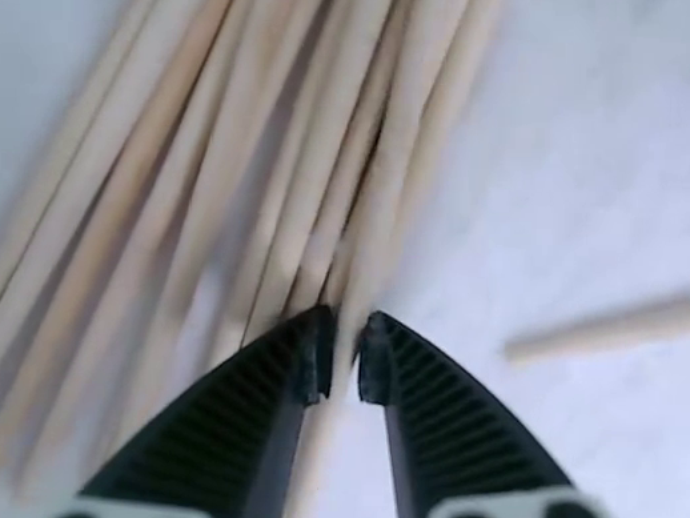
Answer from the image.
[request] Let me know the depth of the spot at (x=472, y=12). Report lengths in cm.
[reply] around 8.8 centimetres
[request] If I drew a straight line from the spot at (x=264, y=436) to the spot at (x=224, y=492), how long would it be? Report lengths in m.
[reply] around 0.011 metres
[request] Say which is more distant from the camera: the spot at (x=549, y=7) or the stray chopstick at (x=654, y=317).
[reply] the stray chopstick at (x=654, y=317)
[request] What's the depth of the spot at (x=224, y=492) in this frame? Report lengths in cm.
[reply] around 8.7 centimetres
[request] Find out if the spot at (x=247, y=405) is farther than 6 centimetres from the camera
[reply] yes
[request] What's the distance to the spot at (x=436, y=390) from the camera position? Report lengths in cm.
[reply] around 10.1 centimetres
